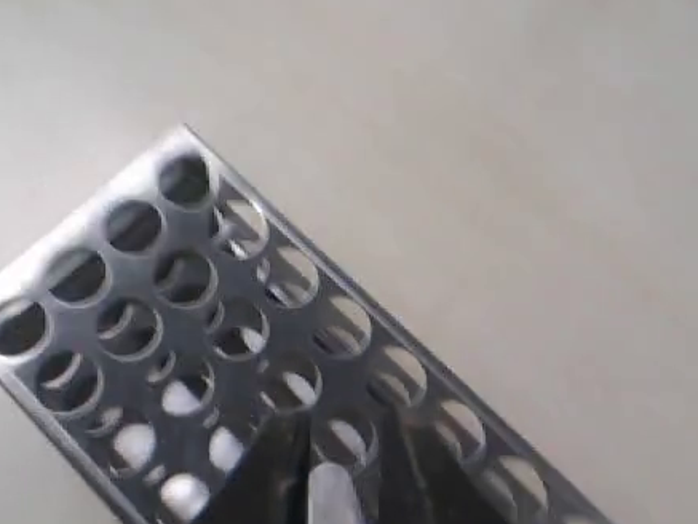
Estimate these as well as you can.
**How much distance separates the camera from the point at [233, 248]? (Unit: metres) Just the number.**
0.286

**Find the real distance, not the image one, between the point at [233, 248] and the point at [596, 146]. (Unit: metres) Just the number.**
0.210

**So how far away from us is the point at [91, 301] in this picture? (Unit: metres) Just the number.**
0.271

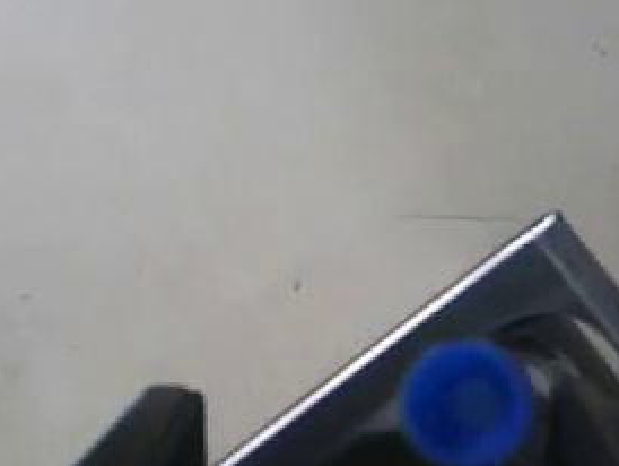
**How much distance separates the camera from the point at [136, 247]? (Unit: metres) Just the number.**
0.236

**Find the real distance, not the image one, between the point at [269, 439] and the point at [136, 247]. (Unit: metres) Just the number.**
0.101

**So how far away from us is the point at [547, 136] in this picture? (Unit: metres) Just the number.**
0.229

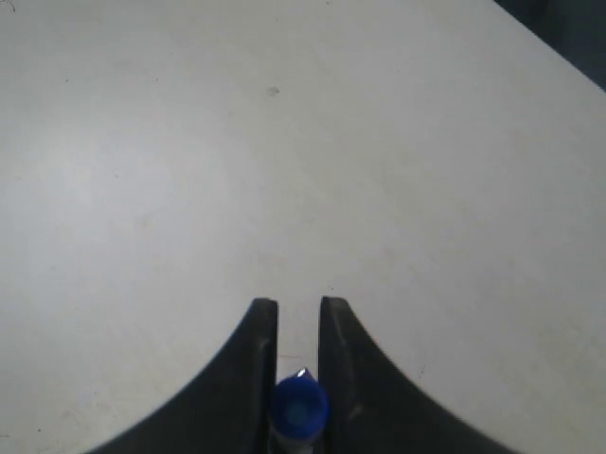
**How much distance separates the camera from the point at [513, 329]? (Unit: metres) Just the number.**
0.255

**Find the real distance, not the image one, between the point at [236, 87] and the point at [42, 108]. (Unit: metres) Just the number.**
0.128

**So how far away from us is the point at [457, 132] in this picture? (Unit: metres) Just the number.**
0.309

